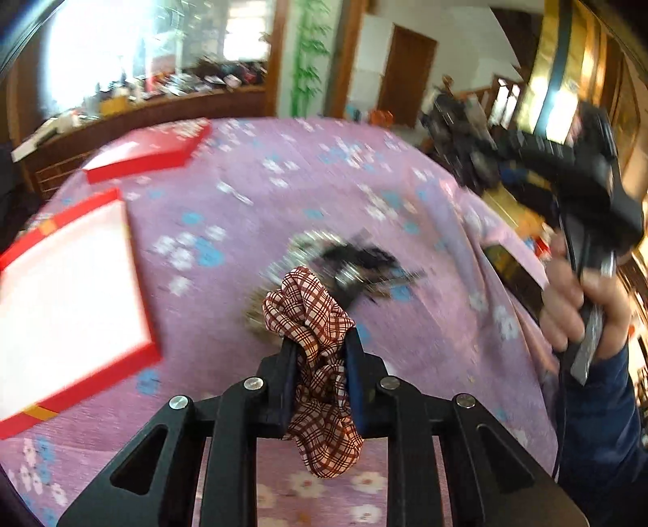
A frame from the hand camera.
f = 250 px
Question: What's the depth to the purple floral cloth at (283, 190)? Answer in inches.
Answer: 12.9

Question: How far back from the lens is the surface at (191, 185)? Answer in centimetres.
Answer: 31.5

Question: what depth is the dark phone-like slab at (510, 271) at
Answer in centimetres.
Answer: 26.5

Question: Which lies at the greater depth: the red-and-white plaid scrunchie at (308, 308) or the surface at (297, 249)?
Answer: surface at (297, 249)

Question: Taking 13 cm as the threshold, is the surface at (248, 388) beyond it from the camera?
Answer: No

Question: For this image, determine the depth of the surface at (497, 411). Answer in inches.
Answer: 5.8

